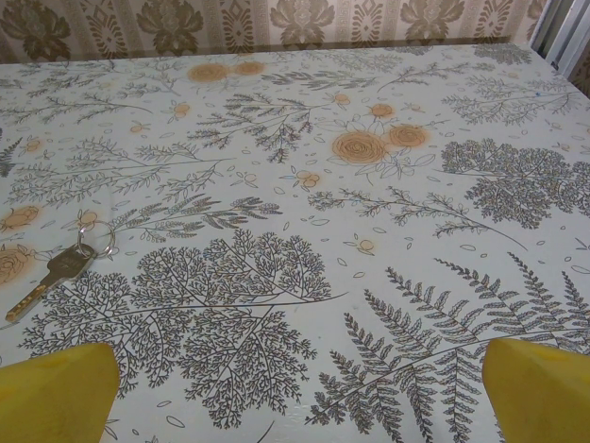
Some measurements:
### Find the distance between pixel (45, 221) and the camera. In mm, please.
Approx. 234 mm.

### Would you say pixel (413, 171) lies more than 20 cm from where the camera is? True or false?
True.

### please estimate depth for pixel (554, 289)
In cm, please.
Approx. 19.5 cm.

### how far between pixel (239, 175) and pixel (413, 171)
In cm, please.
Approx. 12.3 cm.

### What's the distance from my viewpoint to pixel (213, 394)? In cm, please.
Approx. 16.3 cm.

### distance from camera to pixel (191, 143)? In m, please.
Approx. 0.286 m.

